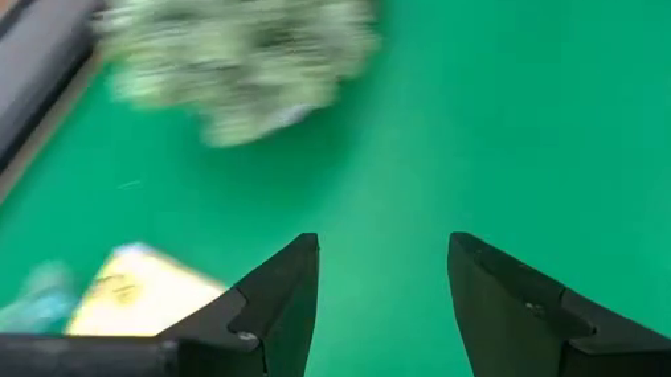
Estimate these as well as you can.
**How far does pixel 500,17 lie from the point of view of this shot? [mm]**
roughly 376 mm

**Tell me the distance from the viewpoint to pixel 270,246. [mm]**
roughly 283 mm

**Compute the norm of the vector from pixel 500,17 to pixel 270,246. [mm]**
roughly 283 mm

**Which one's nearer, pixel 252,4 or pixel 21,245?**
pixel 252,4

**Need depth of pixel 489,175 from the camera. [mm]**
roughly 305 mm

**From this vantage point, how far off is pixel 140,191? [mm]**
roughly 302 mm

**how far between pixel 140,191 and pixel 490,233
[mm]**
roughly 243 mm

